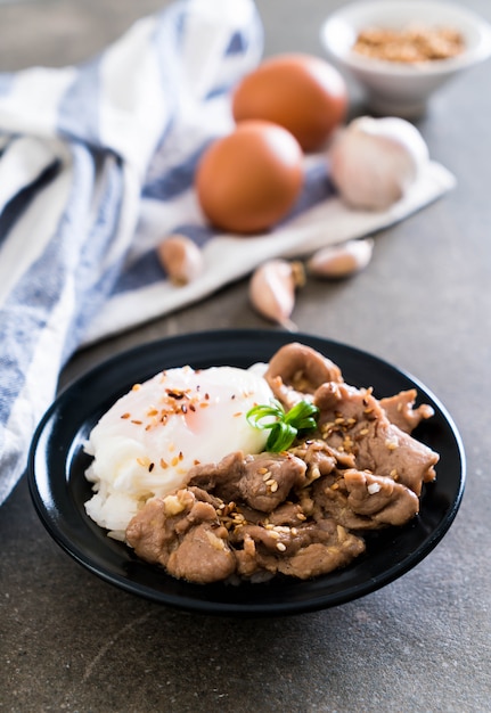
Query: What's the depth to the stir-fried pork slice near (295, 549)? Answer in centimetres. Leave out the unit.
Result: 50.8
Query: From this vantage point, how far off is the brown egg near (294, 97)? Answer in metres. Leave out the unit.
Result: 0.767
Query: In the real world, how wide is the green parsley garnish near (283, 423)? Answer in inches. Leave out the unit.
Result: 1.0
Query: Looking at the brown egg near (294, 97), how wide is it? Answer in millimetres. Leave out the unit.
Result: 43
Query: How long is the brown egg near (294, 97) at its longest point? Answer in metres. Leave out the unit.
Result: 0.063
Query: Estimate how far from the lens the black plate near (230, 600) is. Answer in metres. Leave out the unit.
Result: 0.492
